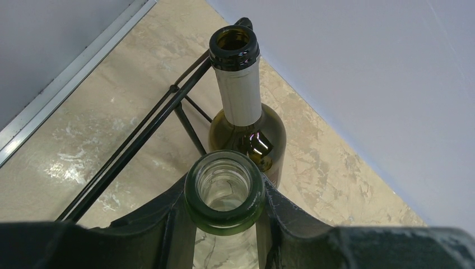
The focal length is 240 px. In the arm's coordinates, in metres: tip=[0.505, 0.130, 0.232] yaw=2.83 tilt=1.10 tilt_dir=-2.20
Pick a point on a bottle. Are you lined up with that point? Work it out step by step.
Bottle: at (248, 129)
Going straight down, the gripper lands at: (152, 175)
Gap right in the image ≈ 0.029 m
Gap up in the image ≈ 0.036 m
Image right, in the arm's axes = (cos(yaw), sin(yaw)) = (cos(2.83), sin(2.83)) = (-0.952, 0.307)
Image up, in the arm's axes = (-sin(yaw), cos(yaw)) = (-0.307, -0.952)
Move = gap right × image right + gap up × image up = 0.029 × (-0.952, 0.307) + 0.036 × (-0.307, -0.952) = (-0.039, -0.025) m
Target = tip + move = (0.505, 0.130) + (-0.039, -0.025) = (0.466, 0.105) m
Distance to move = √((-0.039)² + (-0.025)²) = 0.046 m
Lined up (within 0.02 m)? 0.046 ≥ 0.02, so no
